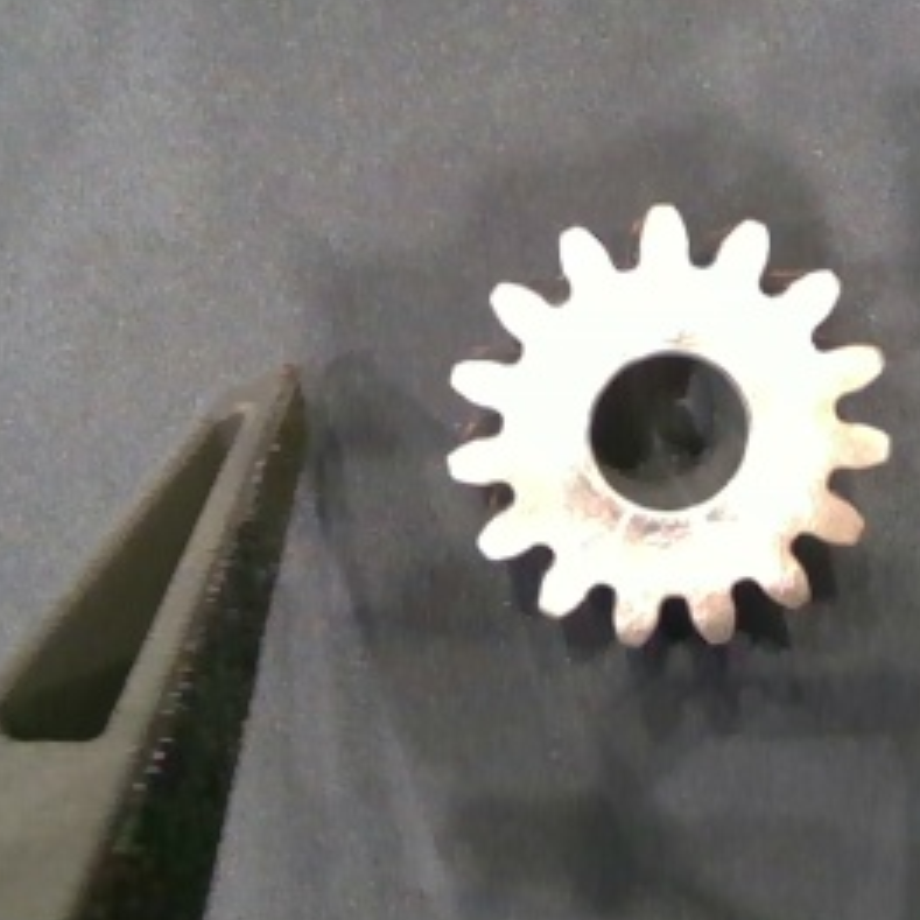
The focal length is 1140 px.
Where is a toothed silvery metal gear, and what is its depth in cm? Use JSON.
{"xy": [641, 536], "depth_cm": 11.4}
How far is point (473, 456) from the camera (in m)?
0.114
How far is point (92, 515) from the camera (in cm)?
13.5
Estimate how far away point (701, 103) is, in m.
0.128
